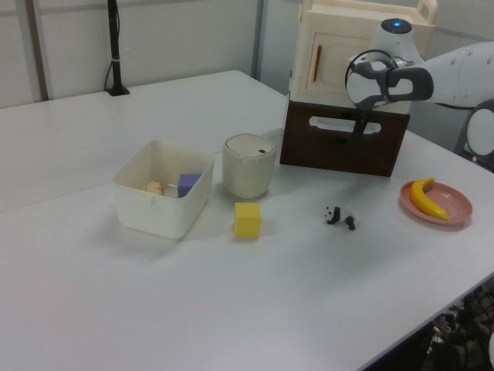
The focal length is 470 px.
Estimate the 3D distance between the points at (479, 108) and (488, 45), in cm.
13.7
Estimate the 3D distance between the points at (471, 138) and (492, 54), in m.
0.15
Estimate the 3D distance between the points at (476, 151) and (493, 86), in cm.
11.8
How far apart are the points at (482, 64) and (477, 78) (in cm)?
2.2
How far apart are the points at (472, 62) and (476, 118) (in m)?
0.13
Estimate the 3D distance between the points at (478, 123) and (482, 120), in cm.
0.6
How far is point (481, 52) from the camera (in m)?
0.76
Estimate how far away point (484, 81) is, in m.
0.75
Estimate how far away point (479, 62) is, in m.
0.76
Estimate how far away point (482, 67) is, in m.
0.75
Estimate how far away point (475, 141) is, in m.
0.69
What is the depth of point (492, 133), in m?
0.66
